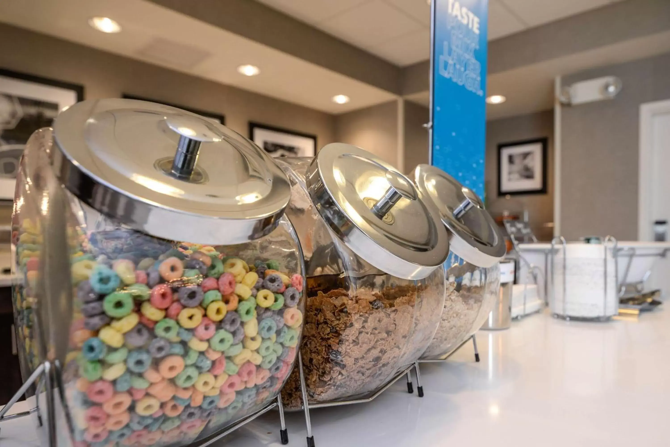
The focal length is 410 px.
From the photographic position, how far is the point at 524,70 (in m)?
3.15

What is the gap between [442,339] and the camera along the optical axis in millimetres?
645

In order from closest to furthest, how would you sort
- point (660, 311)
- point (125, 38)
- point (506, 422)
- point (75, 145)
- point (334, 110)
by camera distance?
point (75, 145) < point (506, 422) < point (660, 311) < point (125, 38) < point (334, 110)

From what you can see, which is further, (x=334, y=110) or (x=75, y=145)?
(x=334, y=110)

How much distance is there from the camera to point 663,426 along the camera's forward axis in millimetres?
488

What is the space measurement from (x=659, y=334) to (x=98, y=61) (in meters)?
3.18

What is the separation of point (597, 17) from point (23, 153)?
3426 mm

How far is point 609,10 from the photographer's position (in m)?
2.72

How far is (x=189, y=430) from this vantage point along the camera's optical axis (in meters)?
0.32

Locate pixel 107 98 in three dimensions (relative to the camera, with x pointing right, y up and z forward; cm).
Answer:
(-19, 10, 34)

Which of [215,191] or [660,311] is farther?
[660,311]

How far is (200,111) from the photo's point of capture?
324 centimetres

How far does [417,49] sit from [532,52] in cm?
87

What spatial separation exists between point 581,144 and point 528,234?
3.23 feet

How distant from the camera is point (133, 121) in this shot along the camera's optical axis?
34 centimetres

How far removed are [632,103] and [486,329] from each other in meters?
2.86

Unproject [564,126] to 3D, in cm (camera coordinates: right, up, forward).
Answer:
(183, 77, 327)

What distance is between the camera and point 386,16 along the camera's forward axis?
2.85 metres

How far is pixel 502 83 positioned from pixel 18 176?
3.62 metres

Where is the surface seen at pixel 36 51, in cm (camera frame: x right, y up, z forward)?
(-178, 102, 244)

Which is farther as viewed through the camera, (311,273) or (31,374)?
(311,273)

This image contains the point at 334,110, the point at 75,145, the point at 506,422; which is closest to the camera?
the point at 75,145

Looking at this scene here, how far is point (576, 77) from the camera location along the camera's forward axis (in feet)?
10.5
